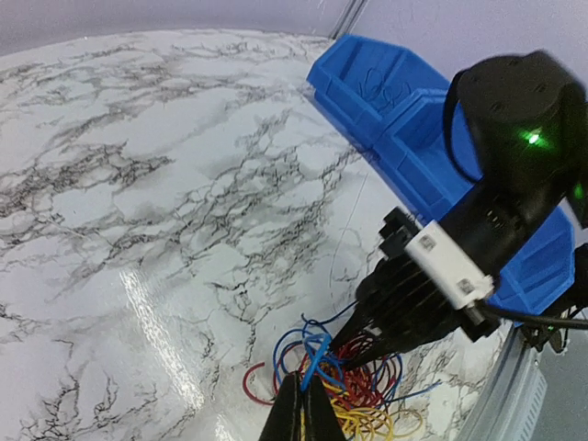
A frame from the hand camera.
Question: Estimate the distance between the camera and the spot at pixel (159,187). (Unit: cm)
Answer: 26.1 centimeters

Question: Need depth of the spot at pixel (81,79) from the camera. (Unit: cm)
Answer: 29.6 centimeters

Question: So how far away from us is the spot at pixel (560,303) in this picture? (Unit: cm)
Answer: 35.3 centimeters

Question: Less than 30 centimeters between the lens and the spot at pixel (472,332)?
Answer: yes

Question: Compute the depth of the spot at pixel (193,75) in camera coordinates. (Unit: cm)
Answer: 37.8 centimeters

